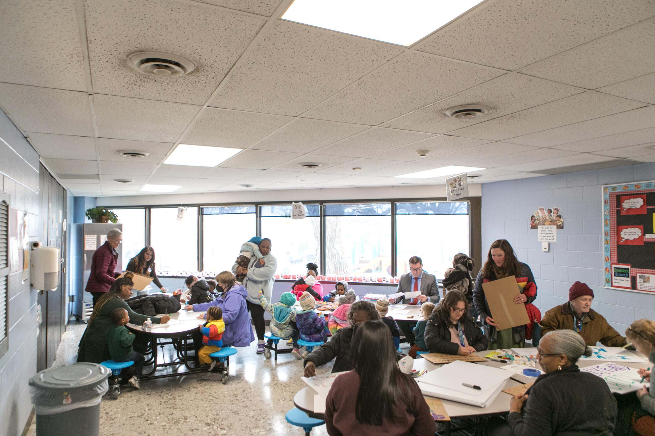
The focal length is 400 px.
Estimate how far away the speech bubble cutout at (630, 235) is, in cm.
455.1
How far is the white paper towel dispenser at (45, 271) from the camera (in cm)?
326.4
